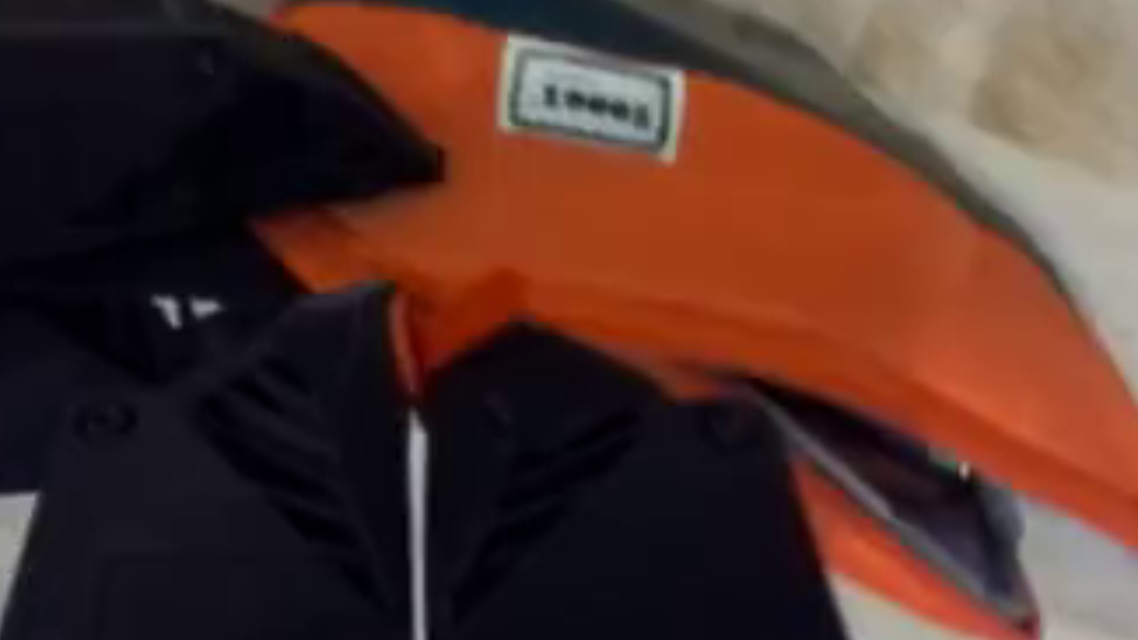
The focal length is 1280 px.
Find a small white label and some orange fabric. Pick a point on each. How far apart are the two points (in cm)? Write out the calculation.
Small white label: pixel (600, 99), depth ≈ 25.4 cm
Orange fabric: pixel (765, 257), depth ≈ 24.4 cm
Offset in the image plane ≈ 4.3 cm
Depth offset = 25.4 - 24.4 = 1.0 cm
Straight-line distance = √(offset in the image plane² + depth offset²) = √(4.3² + 1.0²) = 4.4 cm
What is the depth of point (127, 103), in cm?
18.6
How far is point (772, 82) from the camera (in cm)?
30.3
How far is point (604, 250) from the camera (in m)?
0.24
